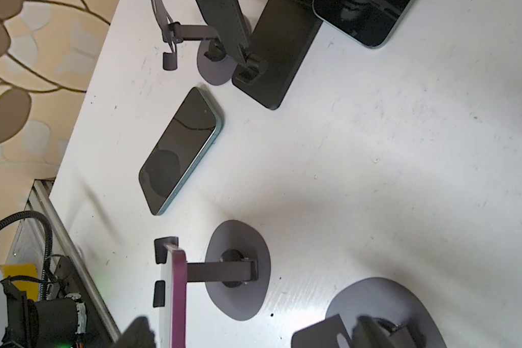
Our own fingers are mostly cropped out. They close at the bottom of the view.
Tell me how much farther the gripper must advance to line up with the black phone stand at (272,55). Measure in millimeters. Around 275mm forward.
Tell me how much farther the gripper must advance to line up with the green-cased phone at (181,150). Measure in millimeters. Around 293mm forward.
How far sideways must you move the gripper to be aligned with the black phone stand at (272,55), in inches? My estimate is 0.8in right.
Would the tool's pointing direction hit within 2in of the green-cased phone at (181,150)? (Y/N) N.
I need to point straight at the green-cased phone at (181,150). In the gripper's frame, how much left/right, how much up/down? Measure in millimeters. Shift 82mm left and 101mm down.
